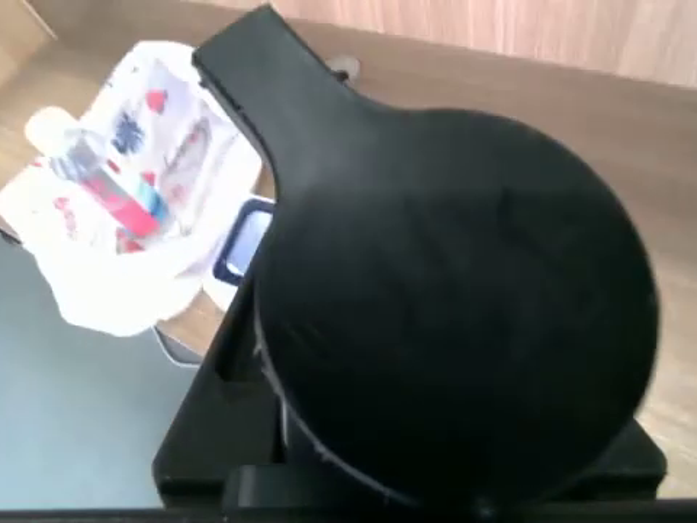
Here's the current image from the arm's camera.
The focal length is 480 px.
From the surface at (150,365), how far is the surface at (174,363) in metres?

Roughly 0.08 m in a straight line.

I want to know how far the surface at (2,266) is from the camera. Answer in metres.

It's roughly 1.63 m from the lens.

the depth at the surface at (580,71) in metres?

Roughly 0.56 m.

how far between the surface at (580,71) and the surface at (95,395)
Answer in metres.

roughly 1.37 m

Compare the surface at (388,98) with the surface at (135,349): which one is closer to the camera?

The closer one is the surface at (388,98).

distance camera the surface at (174,363)
Answer in metres.

1.29 m.

